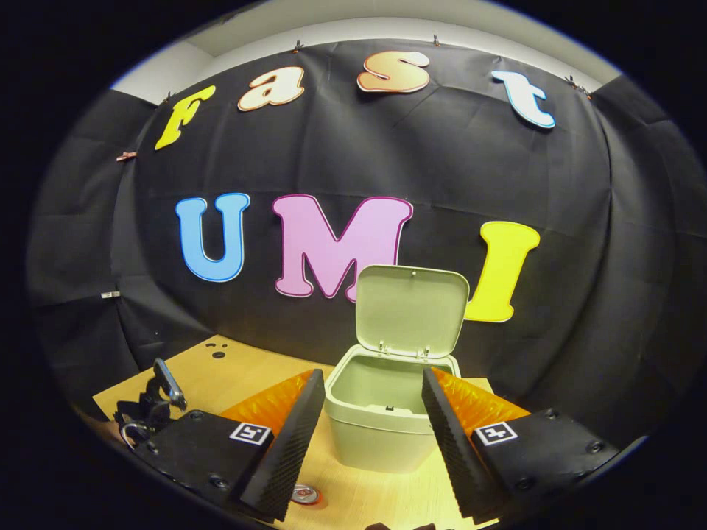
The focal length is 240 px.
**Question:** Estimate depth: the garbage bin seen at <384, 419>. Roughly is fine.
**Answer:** about 235 mm

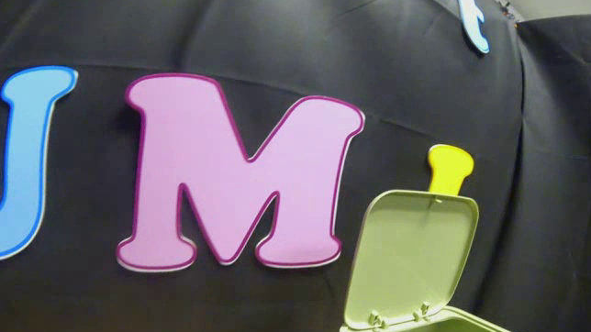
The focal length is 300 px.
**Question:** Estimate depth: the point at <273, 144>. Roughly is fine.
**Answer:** about 416 mm

